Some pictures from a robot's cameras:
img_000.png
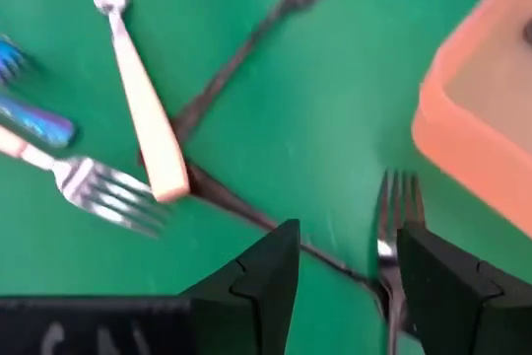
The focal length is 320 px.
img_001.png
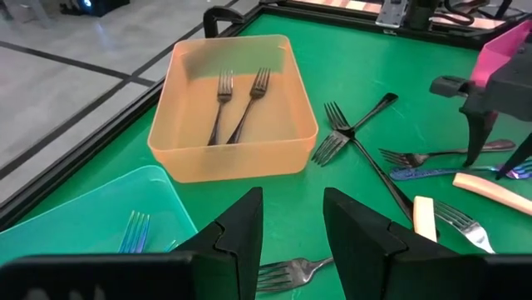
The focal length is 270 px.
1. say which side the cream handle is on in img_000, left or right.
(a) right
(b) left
(b)
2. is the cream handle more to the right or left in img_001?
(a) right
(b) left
(a)
